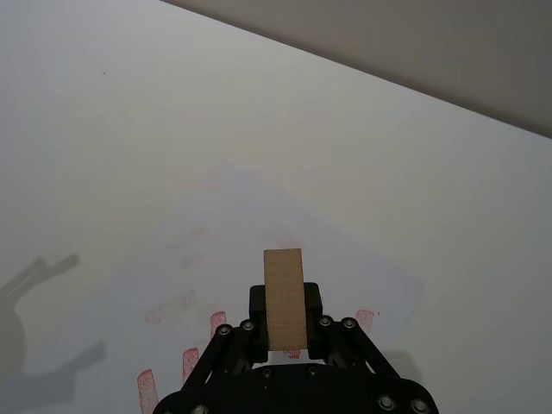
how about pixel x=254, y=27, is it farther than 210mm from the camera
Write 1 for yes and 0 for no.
1
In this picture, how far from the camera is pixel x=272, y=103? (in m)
0.348m
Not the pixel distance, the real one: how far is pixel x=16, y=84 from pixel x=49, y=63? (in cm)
4.5cm
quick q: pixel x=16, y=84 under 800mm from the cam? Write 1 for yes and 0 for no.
1
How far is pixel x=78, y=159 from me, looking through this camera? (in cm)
34.4cm
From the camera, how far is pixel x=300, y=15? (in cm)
35.1cm
